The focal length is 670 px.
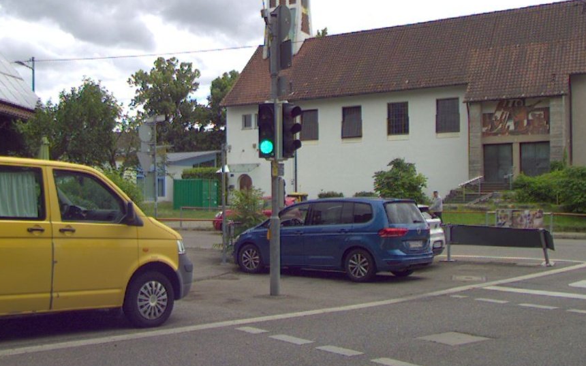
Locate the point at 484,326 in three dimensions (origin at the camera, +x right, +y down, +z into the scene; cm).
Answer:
(216, 160, 829)

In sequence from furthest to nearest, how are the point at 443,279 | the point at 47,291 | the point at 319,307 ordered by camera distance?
1. the point at 443,279
2. the point at 319,307
3. the point at 47,291

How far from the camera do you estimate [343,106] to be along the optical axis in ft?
165

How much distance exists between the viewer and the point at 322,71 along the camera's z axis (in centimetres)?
5154

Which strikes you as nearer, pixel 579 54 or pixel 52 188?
pixel 52 188

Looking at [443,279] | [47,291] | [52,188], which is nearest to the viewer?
[47,291]

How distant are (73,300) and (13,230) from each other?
1055mm

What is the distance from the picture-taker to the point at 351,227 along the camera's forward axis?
44.2ft

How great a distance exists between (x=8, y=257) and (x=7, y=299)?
1.41 ft

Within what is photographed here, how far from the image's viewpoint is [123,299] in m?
7.61

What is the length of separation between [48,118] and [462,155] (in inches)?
1347

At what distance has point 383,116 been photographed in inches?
1922

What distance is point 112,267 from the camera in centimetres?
754

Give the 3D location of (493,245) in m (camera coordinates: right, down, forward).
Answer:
(5.69, 1.74, 20.89)

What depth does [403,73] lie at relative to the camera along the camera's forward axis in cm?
4785

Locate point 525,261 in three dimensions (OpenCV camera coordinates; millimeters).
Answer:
(5150, 1709, 16376)

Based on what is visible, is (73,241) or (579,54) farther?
(579,54)

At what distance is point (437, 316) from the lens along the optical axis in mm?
9060

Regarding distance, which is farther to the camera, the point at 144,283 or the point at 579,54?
the point at 579,54

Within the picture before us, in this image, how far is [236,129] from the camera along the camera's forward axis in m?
53.3

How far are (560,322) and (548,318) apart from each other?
27 centimetres

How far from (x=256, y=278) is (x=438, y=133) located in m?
36.2

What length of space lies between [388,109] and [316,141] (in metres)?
5.58
